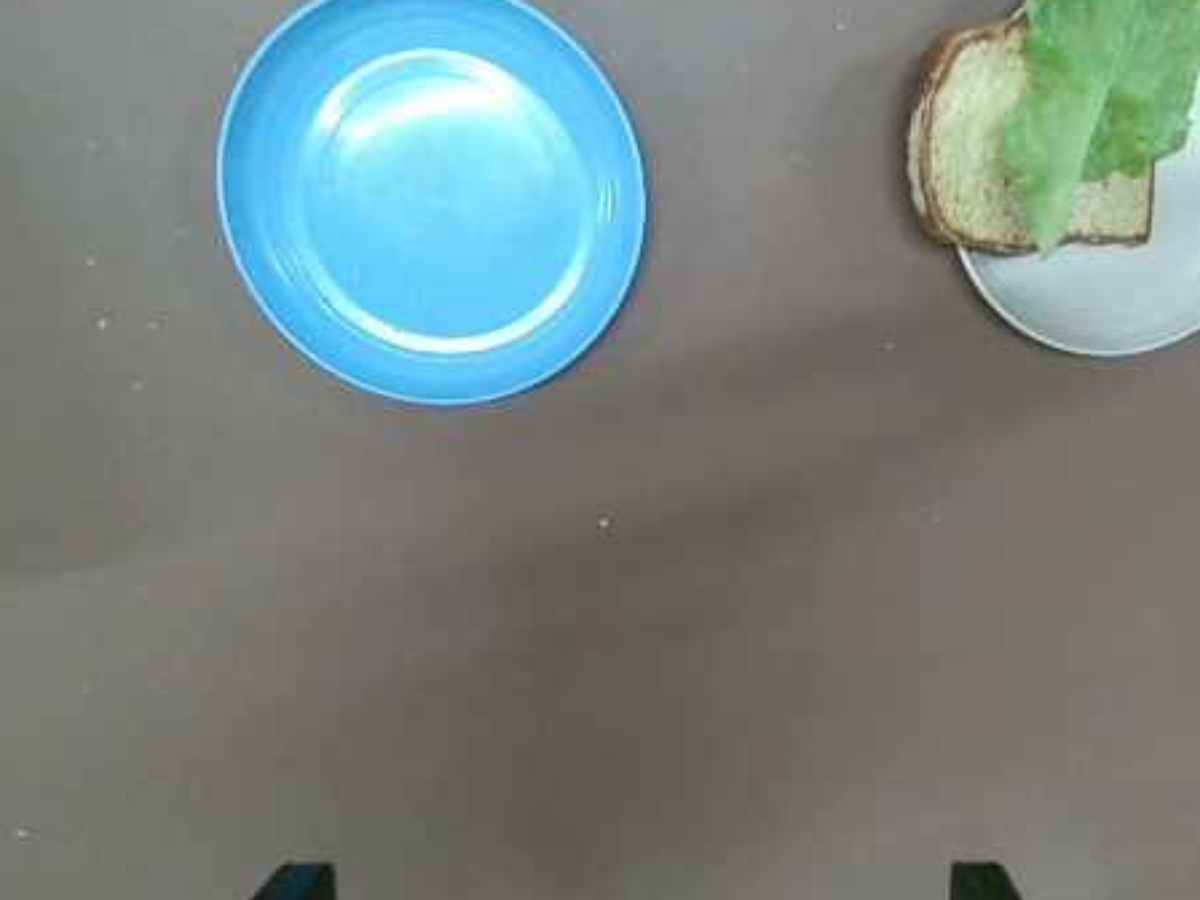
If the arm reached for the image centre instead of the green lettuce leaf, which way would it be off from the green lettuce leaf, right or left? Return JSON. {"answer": "left"}
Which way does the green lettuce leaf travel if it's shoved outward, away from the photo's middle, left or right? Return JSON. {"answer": "right"}
